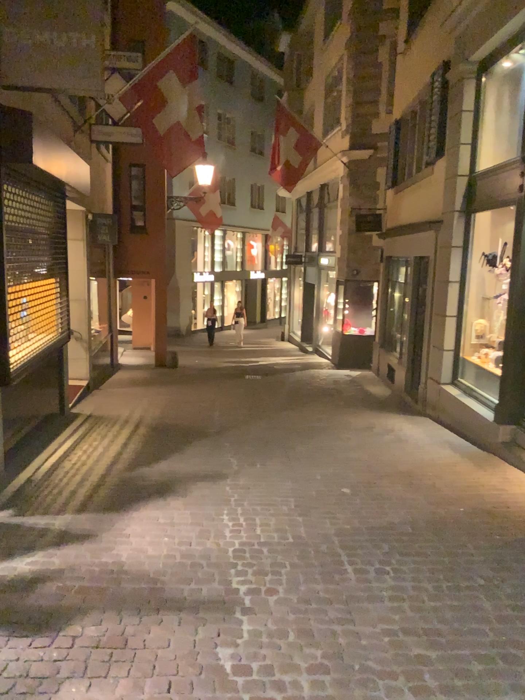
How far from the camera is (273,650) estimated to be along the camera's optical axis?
104 inches

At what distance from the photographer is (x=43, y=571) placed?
3.29m

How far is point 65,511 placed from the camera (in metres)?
4.22

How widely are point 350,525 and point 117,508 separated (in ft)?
5.60

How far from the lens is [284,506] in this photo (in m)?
4.50

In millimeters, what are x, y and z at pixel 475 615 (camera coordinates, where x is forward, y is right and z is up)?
(2990, 1102, -1403)

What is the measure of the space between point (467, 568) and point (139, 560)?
197 cm

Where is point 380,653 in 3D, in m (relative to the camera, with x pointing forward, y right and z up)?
(2.64, 0.54, -1.41)

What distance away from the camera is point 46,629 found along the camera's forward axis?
273cm

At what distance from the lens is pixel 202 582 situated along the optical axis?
324 cm

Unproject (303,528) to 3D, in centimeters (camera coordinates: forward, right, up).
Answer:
(409, 30, -130)

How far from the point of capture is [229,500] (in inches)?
180

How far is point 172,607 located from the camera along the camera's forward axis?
2.96 meters

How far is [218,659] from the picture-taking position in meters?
2.56
